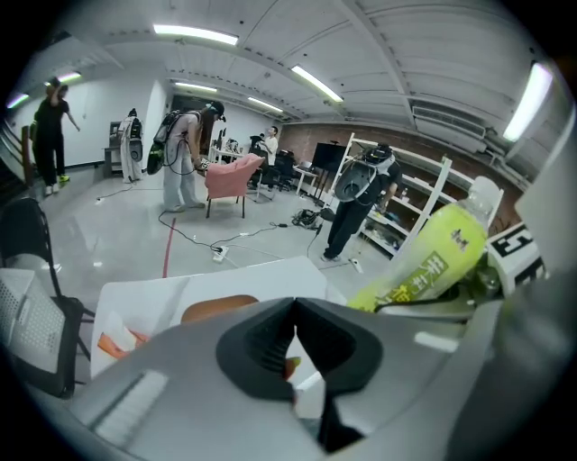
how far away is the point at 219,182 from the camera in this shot 57.2 in from the camera.
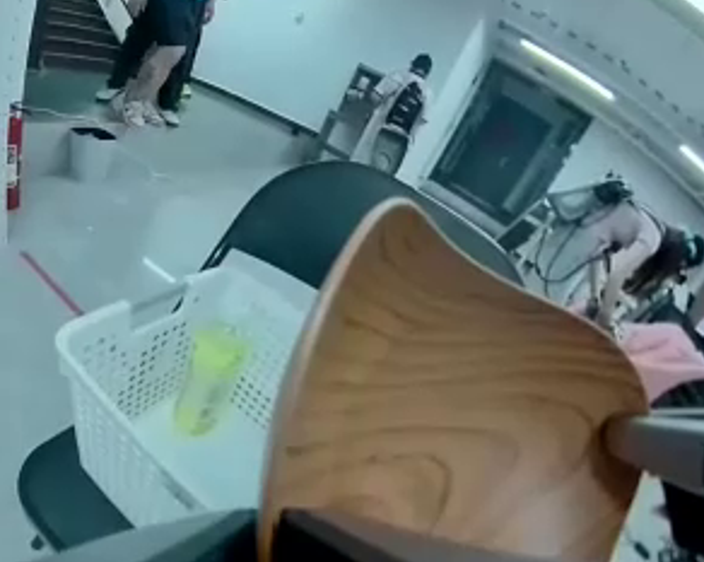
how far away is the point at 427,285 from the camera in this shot 6.2 in from the camera.
